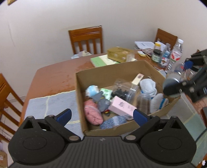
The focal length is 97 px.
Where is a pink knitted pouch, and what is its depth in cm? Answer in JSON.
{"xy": [92, 114], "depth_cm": 26.0}
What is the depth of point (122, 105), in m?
0.274
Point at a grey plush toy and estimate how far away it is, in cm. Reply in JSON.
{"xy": [102, 102], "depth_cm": 28.5}
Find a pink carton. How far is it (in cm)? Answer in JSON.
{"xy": [122, 107], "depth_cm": 27.0}
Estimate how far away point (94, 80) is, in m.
0.371
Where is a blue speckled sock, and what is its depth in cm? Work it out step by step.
Position in the image: (113, 122)
Edges: (99, 127), (125, 117)
Size in pixels = √((125 − 99)² + (127 − 117)²) = 28 px
Actual size ≈ 7.8 cm
Distance from the camera = focal length × actual size ÷ size in pixels = 97 × 7.8 ÷ 28 = 27.0 cm
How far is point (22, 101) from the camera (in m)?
0.540
